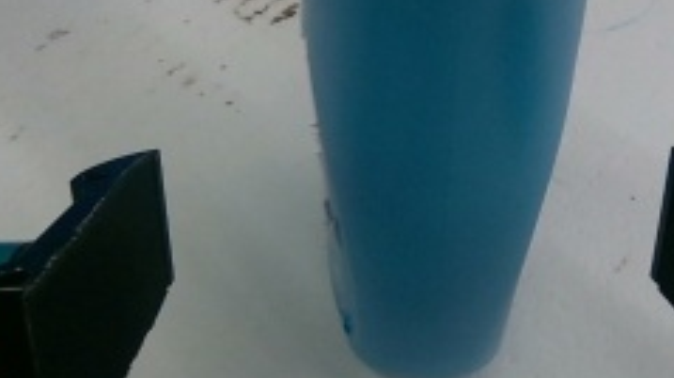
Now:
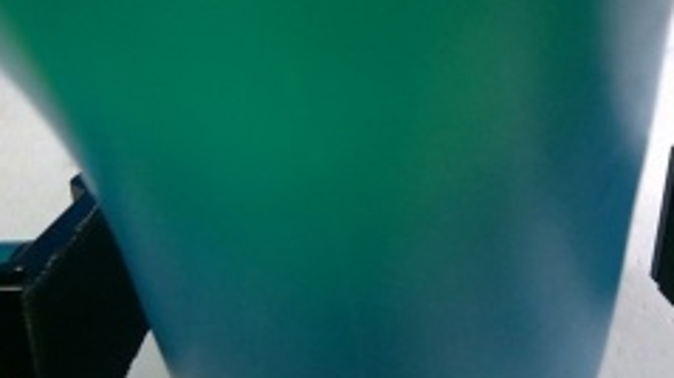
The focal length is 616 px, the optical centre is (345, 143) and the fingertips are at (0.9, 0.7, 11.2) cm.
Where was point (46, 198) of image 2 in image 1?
[137, 117]
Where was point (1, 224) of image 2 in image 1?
[105, 135]
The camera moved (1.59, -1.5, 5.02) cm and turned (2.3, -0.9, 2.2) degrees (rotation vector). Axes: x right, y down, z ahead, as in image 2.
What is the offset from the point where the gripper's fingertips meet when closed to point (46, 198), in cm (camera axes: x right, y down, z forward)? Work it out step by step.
Match in image 1: (137, 117)
Lens distortion: small
Without the rotation = (137, 117) rotated by (-2.3, 0.9, -2.2) degrees = (147, 150)
Shift in x = 147 - 46 = 101 px
Pixels from centre = 147 - 345 = -198 px
Depth = (focal length * move right - pixels from centre * move ahead) / shift = (616 * 1.59 - (-198) * 5.02) / 101 = (979.44 - (-993.96)) / 101 = 1973.4 / 101 = 19.5 cm
Right of the camera = (x - centre x) * depth / focal length = (46 - 345) * 19.5 / 616 = -9.5 cm
Down from the camera = (y - centre y) * depth / focal length = (198 - 143) * 19.5 / 616 = 1.7 cm
From the fingertips = (right, down, depth) - fingertips = (-9.5, 1.7, 19.5) - (0.9, 0.7, 11.2) = (-10.4, 1.0, 8.3) cm
Between the fingers? no
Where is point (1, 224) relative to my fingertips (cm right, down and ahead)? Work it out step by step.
Match in image 1: (105, 135)
Lens distortion: small
Without the rotation = (105, 135) rotated by (-2.3, 0.9, -2.2) degrees = (116, 169)
Shift in x = 116 - 1 = 115 px
Pixels from centre = 116 - 345 = -229 px
Depth = (focal length * move right - pixels from centre * move ahead) / shift = (616 * 1.59 - (-229) * 5.02) / 115 = (979.44 - (-1149.58)) / 115 = 2129.02 / 115 = 18.5 cm
Right of the camera = (x - centre x) * depth / focal length = (1 - 345) * 18.5 / 616 = -10.3 cm
Down from the camera = (y - centre y) * depth / focal length = (224 - 143) * 18.5 / 616 = 2.4 cm
From the fingertips = (right, down, depth) - fingertips = (-10.3, 2.4, 18.5) - (0.9, 0.7, 11.2) = (-11.2, 1.7, 7.3) cm
Between the fingers? no
